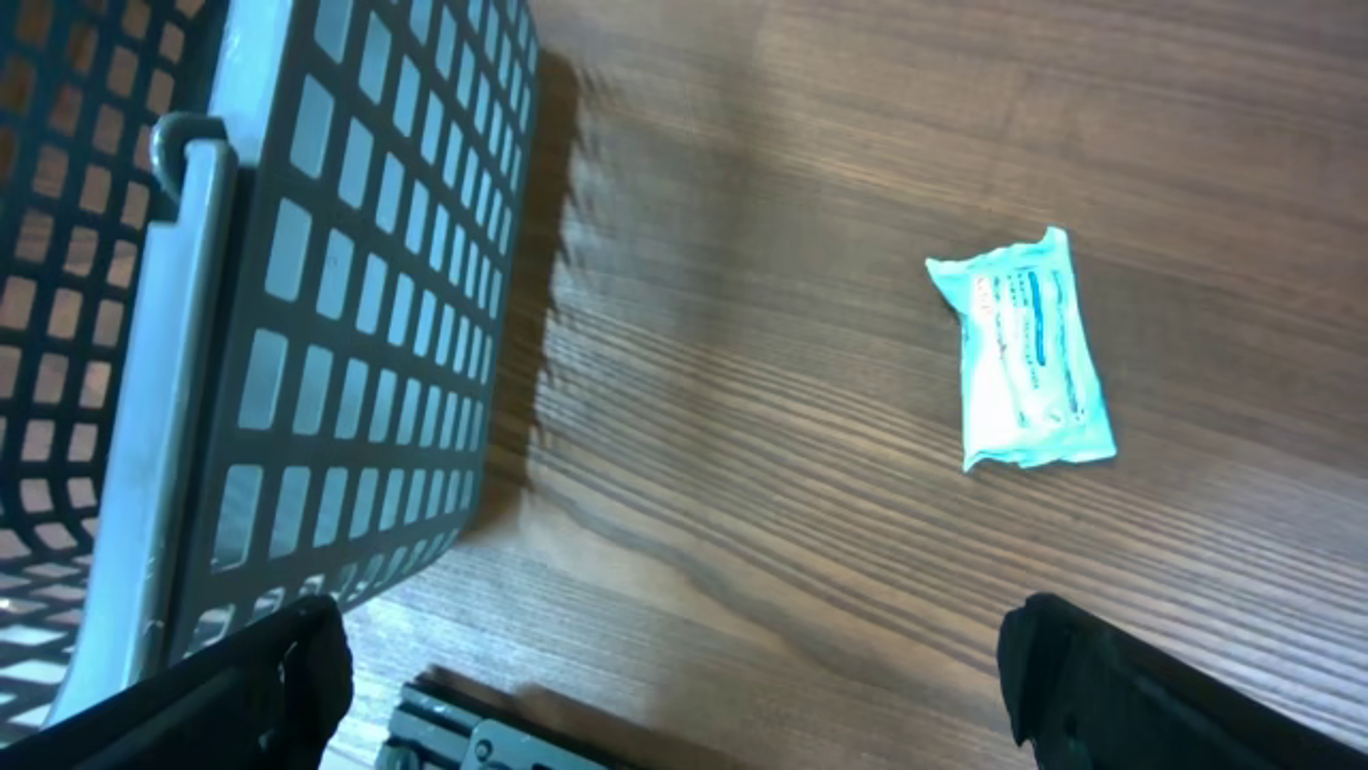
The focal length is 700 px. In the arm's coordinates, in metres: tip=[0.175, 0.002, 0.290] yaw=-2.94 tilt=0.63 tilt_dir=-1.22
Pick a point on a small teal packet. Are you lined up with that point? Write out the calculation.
Small teal packet: at (1037, 424)
Going straight down, the gripper lands at: (740, 533)
Error right in the image ≈ 0.154 m
Error up in the image ≈ 0.057 m
Image right, in the arm's axes = (cos(yaw), sin(yaw)) = (cos(-2.94), sin(-2.94)) = (-0.980, -0.200)
Image up, in the arm's axes = (-sin(yaw), cos(yaw)) = (0.200, -0.980)
Move = error right · image right + error up · image up = 0.154 · (-0.980, -0.200) + 0.057 · (0.200, -0.980) = (-0.140, -0.087) m
Goal = tip + move = (0.175, 0.002) + (-0.140, -0.087) = (0.035, -0.085) m
Length of the move = √((-0.140)² + (-0.087)²) = 0.165 m
Lined up (within 0.02 m)? 0.165 ≥ 0.02, so no
